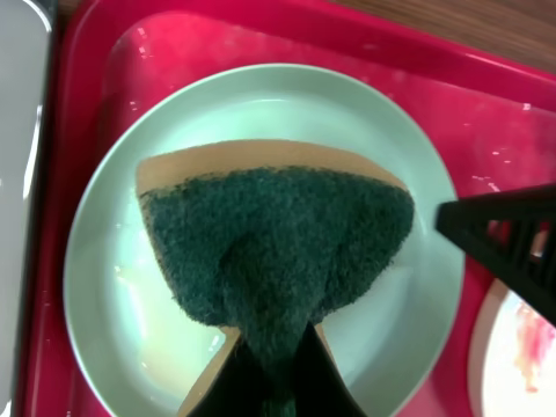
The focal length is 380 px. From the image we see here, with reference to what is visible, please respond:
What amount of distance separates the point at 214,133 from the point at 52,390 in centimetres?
12.8

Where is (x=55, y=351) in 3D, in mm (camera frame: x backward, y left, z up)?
(-153, 91, -58)

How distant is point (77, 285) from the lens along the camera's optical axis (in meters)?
0.152

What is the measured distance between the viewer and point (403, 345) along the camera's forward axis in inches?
8.10

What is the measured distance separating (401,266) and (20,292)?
0.183 metres

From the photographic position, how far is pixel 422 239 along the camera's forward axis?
206mm

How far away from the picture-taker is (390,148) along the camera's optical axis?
192mm

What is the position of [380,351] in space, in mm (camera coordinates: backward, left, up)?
(-208, -57, -80)

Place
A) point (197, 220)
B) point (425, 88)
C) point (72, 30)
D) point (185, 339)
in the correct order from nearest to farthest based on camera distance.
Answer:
point (197, 220) → point (72, 30) → point (185, 339) → point (425, 88)

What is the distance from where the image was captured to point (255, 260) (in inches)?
2.82

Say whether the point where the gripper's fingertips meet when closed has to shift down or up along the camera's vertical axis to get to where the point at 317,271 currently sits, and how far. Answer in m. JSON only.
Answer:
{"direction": "up", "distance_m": 0.022}

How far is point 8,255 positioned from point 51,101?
0.212 ft

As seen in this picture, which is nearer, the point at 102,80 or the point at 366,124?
the point at 102,80

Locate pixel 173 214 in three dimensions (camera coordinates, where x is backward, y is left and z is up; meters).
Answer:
(-0.068, 0.019, -0.001)

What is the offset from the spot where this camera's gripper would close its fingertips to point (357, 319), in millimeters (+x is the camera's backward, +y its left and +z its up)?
(-108, -43, -26)

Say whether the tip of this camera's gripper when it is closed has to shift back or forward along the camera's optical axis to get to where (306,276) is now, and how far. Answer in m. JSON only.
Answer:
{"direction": "back", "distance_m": 0.021}

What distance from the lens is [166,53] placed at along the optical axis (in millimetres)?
165

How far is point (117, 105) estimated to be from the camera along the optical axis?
16.1 cm

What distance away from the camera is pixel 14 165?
0.491 feet

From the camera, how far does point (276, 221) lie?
7.1cm

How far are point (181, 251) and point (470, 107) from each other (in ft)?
0.677

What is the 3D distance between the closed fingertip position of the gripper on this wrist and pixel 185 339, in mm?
97

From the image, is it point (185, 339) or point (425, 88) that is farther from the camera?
point (425, 88)

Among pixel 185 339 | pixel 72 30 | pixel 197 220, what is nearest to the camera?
pixel 197 220

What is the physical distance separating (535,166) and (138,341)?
0.825 ft

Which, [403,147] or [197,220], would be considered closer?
[197,220]
